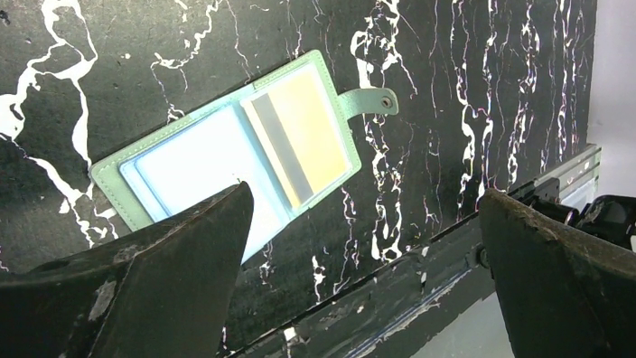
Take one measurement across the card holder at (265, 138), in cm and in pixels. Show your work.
Physical size ~ 9.9 cm
Edges: (222, 98), (289, 222)
Size in pixels = sqrt((289 - 222)**2 + (222 - 98)**2) = 141 px
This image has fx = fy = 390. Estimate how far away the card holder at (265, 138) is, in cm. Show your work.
Depth = focal length * physical size / size in pixels = 390 * 9.9 / 141 = 27.4 cm
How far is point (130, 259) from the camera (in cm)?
7.7
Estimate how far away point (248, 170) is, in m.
0.254
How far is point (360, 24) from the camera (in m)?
0.307
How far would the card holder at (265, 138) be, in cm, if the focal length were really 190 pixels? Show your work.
Depth = focal length * physical size / size in pixels = 190 * 9.9 / 141 = 13.3 cm
